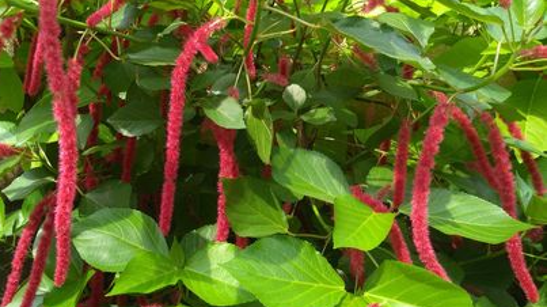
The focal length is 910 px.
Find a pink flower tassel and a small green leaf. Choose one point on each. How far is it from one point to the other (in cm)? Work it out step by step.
Pink flower tassel: at (178, 117), depth ≈ 99.5 cm
Small green leaf: at (288, 276), depth ≈ 98.6 cm
Difference in the image plane ≈ 21.1 cm
Depth difference = 99.5 − 98.6 = 0.9 cm
Total distance = √(difference in the image plane² + depth difference²) = √(21.1² + 0.9²) = 21.1 cm
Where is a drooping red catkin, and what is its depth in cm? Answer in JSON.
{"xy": [63, 124], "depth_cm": 91.4}
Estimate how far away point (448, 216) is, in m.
1.053
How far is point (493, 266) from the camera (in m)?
1.267
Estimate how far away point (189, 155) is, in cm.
134.5
